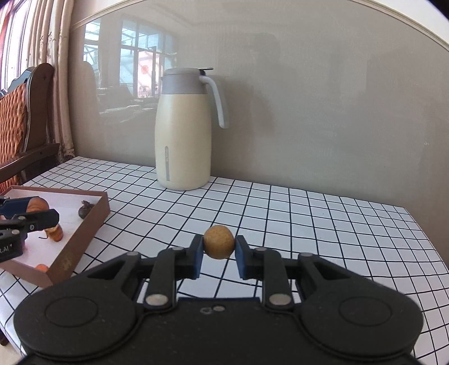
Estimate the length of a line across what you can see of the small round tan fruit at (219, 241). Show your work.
Physical size ≈ 2.3 cm
Endpoints: (219, 225), (219, 259)
Size in pixels = 259 − 225 = 34 px
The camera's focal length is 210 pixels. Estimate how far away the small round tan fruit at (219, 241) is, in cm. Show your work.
Depth = focal length × physical size ÷ size in pixels = 210 × 2.3 ÷ 34 = 14.2 cm
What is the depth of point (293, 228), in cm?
37.2
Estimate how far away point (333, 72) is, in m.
0.394
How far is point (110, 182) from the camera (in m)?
0.501
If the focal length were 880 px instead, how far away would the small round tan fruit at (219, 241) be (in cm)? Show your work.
Depth = focal length × physical size ÷ size in pixels = 880 × 2.3 ÷ 34 = 59.5 cm
